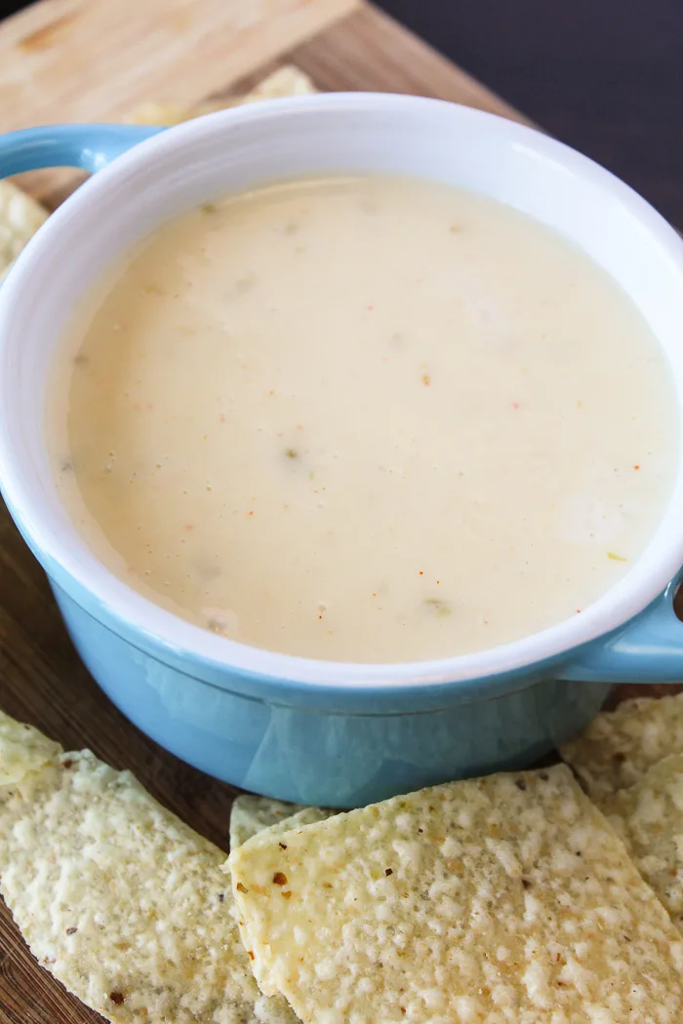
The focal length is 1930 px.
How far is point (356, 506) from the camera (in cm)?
37.7
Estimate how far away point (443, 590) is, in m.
0.369
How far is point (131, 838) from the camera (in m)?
0.380
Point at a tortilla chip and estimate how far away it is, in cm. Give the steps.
Position in the image: (262, 91)
Edges: (127, 122), (309, 79)
Size in pixels = √((309 − 127)² + (122 − 79)²) = 187 px
True size ≈ 4.5 cm
Distance from the camera = focal length × true size ÷ size in pixels = 1930 × 4.5 ÷ 187 = 46.4 cm
